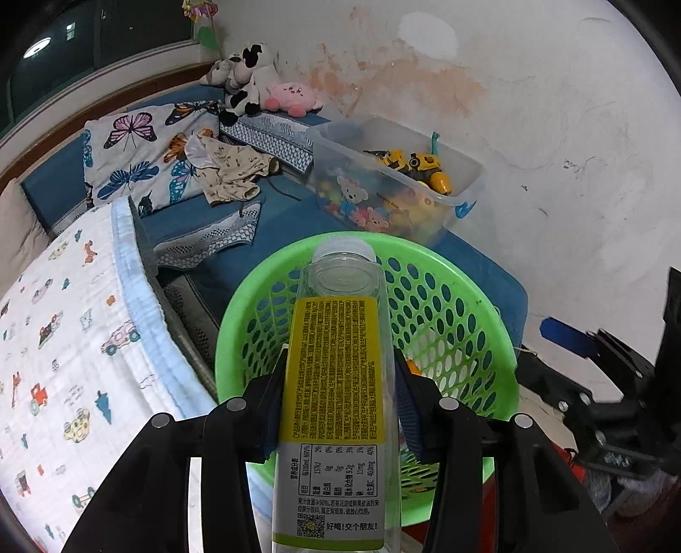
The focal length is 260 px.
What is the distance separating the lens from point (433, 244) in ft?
2.233

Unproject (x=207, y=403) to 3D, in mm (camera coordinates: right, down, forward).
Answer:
(-96, 82, 160)

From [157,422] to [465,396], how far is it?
28.5cm

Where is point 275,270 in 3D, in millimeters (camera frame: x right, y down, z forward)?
(-55, -17, 221)

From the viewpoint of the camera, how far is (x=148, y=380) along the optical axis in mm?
160

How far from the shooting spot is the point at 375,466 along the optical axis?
2.58 inches

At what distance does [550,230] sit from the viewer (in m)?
0.553

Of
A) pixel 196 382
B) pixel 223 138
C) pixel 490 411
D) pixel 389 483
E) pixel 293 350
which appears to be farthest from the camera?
pixel 223 138

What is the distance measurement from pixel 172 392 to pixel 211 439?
14.1 cm

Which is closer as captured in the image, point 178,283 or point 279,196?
point 178,283

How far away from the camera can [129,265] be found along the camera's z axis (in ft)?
0.727

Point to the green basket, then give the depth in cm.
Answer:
[476, 297], 25.5 cm

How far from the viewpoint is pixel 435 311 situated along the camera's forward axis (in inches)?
11.87

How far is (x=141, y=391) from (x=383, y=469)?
19.5 cm

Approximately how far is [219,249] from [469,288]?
1.906 ft

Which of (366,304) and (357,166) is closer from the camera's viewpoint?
(366,304)

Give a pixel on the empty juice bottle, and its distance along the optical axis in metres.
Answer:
(336, 383), 0.087 metres

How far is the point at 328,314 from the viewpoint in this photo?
10.6 centimetres

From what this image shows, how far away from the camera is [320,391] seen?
0.279ft
